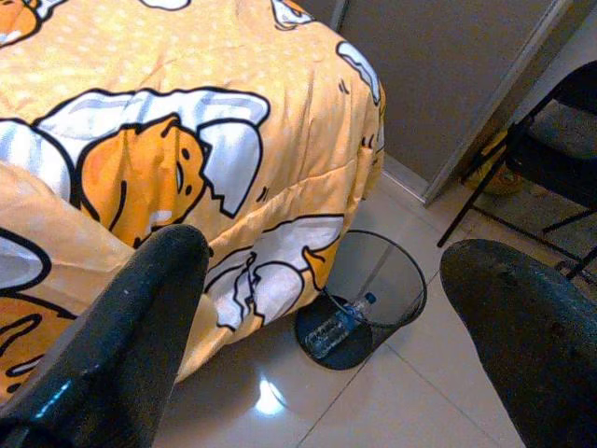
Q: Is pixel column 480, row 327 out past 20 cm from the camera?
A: no
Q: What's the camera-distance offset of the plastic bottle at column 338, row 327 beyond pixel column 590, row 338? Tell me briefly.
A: It's 83.0 cm deeper.
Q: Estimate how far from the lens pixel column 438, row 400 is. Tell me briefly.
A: It's about 88.5 cm away.
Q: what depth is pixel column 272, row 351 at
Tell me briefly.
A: Maybe 87.2 cm.
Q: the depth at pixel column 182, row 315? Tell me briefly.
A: It's about 8.6 cm away.
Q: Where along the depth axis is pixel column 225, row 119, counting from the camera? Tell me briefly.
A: Approximately 43.4 cm.
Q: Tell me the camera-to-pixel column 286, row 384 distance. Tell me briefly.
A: Somewhere near 83.5 cm.
